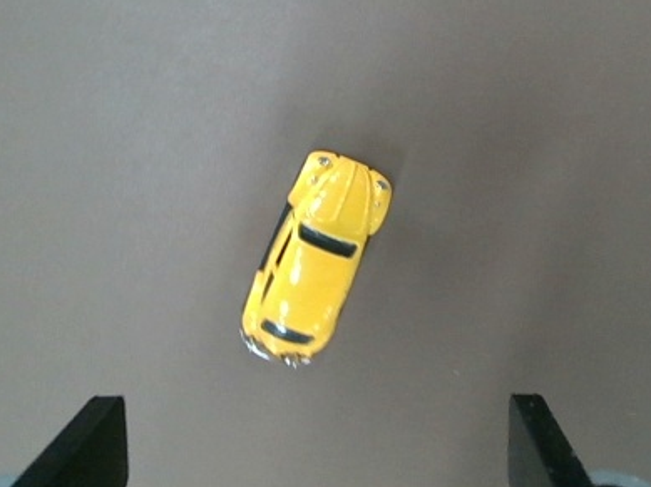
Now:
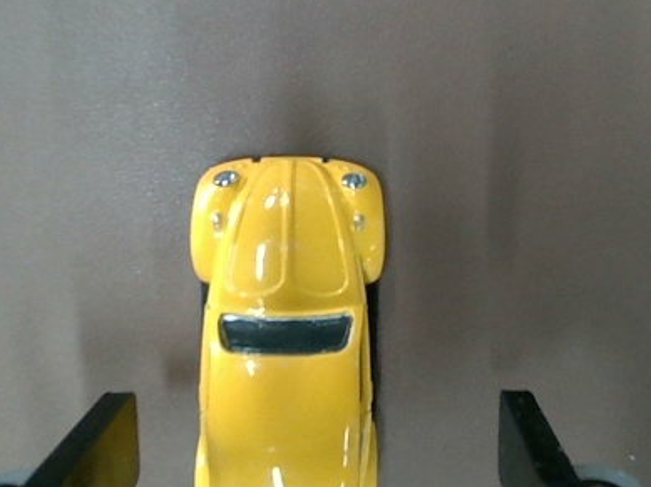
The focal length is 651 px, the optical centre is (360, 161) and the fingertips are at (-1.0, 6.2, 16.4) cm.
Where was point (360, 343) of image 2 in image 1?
[356, 259]
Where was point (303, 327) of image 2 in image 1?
[335, 242]
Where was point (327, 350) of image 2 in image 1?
[342, 256]
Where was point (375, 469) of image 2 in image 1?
[334, 321]
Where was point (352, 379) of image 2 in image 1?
[347, 273]
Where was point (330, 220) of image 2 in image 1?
[364, 198]
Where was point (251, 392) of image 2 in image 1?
[301, 261]
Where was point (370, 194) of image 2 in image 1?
[386, 195]
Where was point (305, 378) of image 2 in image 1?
[328, 264]
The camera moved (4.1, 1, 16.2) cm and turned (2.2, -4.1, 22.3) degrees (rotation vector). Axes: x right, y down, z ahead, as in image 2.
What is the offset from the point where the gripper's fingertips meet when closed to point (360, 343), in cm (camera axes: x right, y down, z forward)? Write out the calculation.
Same point in image 1: (356, 259)
Lens distortion: small
With the camera's turn undone = (356, 259) rotated by (-2.2, 4.1, -22.3) degrees = (444, 270)
Disparity in x = 444 − 360 = 84 px
Pixels from centre = 444 − 360 = 84 px
Depth = (focal length × move right − pixels from centre × move ahead) / disparity = (651 × 4.1 − 84 × 16.2) / 84 = (2669.1 − 1360.8) / 84 = 1308.3 / 84 = 15.6 cm
Right of the camera = (x − centre x) × depth / focal length = (360 − 360) × 15.6 / 651 = 0.0 cm
Down from the camera = (y − centre y) × depth / focal length = (343 − 161) × 15.6 / 651 = 4.4 cm
From the fingertips = (right, down, depth) − fingertips = (0.0, 4.4, 15.6) − (-1.0, 6.2, 16.4) = (1.0, -1.8, -0.8) cm
Would the fingertips close on that exact spot? no
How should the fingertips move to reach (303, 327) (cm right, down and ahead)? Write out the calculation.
Same point in image 1: (335, 242)
Lens distortion: small
With the camera's turn undone = (335, 242) rotated by (-2.2, 4.1, -22.3) degrees = (418, 262)
Disparity in x = 418 − 303 = 115 px
Pixels from centre = 418 − 360 = 58 px
Depth = (focal length × move right − pixels from centre × move ahead) / disparity = (651 × 4.1 − 58 × 16.2) / 115 = (2669.1 − 939.6) / 115 = 1729.5 / 115 = 15.0 cm
Right of the camera = (x − centre x) × depth / focal length = (303 − 360) × 15.0 / 651 = -1.3 cm
Down from the camera = (y − centre y) × depth / focal length = (327 − 161) × 15.0 / 651 = 3.8 cm
From the fingertips = (right, down, depth) − fingertips = (-1.3, 3.8, 15.0) − (-1.0, 6.2, 16.4) = (-0.3, -2.4, -1.4) cm
Would the fingertips close on that exact spot? no
